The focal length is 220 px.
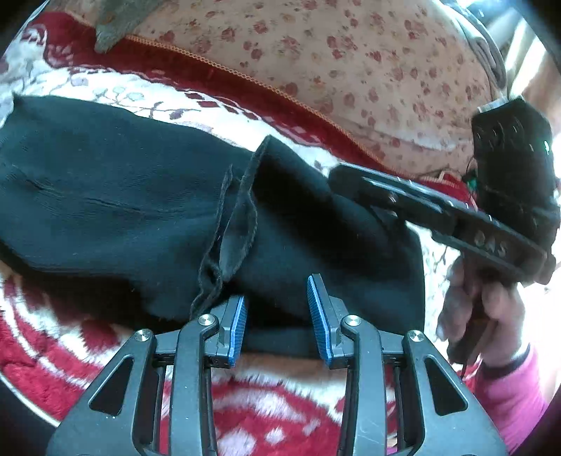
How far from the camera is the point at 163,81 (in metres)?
0.230

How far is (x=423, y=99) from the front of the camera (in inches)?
14.53

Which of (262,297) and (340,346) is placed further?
(262,297)

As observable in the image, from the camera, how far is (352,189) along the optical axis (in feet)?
0.368

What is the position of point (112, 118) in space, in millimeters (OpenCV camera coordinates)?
(-131, -89, 115)

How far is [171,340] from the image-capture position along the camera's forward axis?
68 mm

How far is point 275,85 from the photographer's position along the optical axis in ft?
1.047

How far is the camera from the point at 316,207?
130 millimetres

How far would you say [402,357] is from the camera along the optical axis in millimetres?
62

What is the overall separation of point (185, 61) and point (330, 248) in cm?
37.9

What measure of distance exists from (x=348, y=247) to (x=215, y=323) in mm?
98

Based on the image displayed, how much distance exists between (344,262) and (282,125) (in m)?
0.246

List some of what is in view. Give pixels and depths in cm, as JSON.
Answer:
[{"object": "black pants", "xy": [116, 207], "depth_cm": 10.2}]

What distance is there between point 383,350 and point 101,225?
0.151m

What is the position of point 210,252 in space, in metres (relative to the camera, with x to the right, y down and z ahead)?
(-0.035, 0.011, 0.109)

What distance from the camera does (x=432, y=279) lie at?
0.998 ft

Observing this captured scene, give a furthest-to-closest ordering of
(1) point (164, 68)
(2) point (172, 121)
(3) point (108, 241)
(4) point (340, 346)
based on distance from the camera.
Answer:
(1) point (164, 68) > (2) point (172, 121) > (3) point (108, 241) > (4) point (340, 346)

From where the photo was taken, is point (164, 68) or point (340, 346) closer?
point (340, 346)
